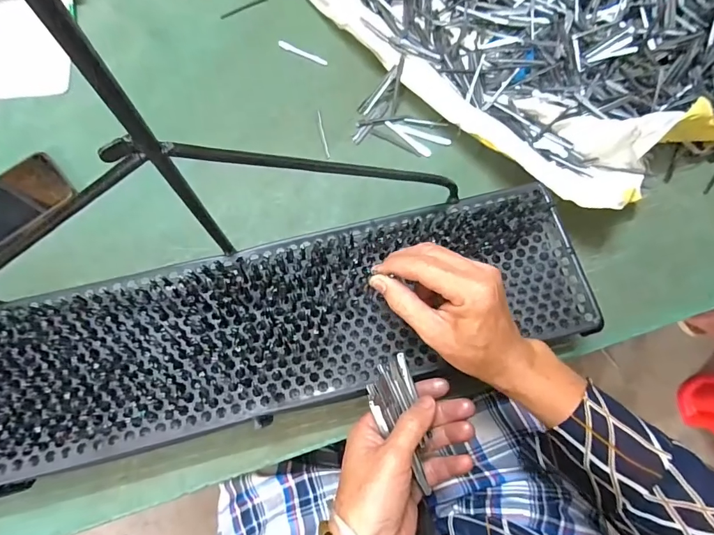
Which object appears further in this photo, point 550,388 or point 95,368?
point 95,368

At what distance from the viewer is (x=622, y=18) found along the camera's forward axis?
1.596 ft

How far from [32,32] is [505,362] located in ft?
2.18

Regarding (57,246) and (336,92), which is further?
(336,92)

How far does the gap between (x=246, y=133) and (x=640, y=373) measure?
106.2cm

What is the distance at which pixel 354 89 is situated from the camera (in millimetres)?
498

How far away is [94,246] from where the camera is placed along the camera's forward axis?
17.36 inches

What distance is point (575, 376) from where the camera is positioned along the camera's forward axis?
0.30 meters

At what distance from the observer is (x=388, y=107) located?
1.615 ft

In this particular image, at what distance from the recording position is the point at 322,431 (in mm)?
389

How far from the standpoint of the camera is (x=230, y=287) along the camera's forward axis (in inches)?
13.94

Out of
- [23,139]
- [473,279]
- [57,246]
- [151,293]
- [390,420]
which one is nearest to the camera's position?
[473,279]

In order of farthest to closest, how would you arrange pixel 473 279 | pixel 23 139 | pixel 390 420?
pixel 23 139
pixel 390 420
pixel 473 279

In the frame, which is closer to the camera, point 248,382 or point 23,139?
point 248,382

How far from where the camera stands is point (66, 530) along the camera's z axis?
35.3 centimetres

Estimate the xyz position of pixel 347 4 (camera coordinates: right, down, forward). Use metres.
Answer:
(-0.012, -0.327, 0.508)

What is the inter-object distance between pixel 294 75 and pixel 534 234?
0.35 m

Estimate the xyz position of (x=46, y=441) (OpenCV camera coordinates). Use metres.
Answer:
(-0.238, 0.133, 0.313)

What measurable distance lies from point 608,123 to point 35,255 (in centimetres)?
62.8

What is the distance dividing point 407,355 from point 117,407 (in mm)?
236

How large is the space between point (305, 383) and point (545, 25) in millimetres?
502

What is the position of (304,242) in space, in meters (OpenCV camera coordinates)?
(-0.047, -0.023, 0.366)

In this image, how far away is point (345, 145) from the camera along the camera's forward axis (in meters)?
0.47
